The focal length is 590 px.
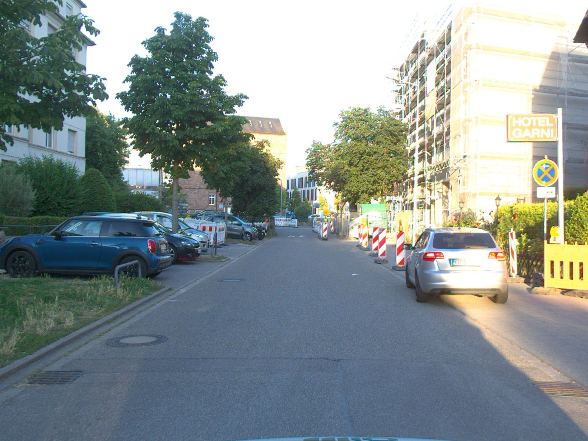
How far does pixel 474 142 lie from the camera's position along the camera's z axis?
33477 mm

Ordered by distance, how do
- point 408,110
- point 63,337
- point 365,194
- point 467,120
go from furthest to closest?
point 408,110 > point 365,194 > point 467,120 > point 63,337

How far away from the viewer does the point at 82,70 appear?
822 centimetres

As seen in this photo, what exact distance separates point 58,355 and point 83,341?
739 millimetres

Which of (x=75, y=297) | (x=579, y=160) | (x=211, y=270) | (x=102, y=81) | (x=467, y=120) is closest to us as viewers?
(x=102, y=81)

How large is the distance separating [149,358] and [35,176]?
75.2 feet

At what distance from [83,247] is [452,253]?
8095 millimetres

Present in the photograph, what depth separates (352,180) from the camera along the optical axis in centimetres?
4753

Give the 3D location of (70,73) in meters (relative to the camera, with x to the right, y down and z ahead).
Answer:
(-3.01, -1.89, 8.14)

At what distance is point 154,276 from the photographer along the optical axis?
13916 mm

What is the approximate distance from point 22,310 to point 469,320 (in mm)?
6992

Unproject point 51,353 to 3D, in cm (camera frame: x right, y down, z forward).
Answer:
(-271, 142, 678)

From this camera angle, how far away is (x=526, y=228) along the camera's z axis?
22.3 metres

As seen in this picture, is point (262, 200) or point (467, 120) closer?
point (467, 120)

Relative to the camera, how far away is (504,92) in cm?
3531

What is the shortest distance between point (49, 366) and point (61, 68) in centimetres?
384

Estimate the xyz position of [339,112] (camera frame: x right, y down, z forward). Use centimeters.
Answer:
(386, -867, 4996)

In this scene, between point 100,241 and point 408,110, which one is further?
point 408,110

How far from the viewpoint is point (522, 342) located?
791cm

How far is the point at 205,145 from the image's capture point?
22249mm

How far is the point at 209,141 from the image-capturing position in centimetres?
2164

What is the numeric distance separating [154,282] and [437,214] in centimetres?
3268

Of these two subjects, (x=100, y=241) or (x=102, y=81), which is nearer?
(x=102, y=81)
